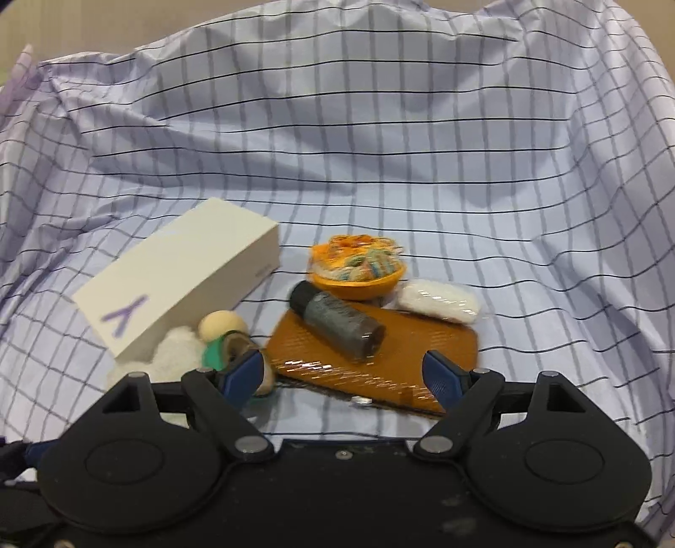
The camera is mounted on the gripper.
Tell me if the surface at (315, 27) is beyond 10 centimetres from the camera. Yes.
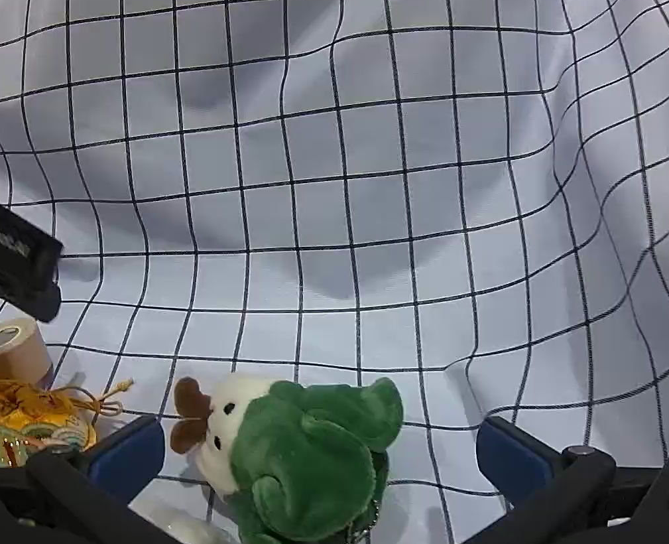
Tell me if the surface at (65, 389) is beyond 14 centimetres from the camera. Yes.
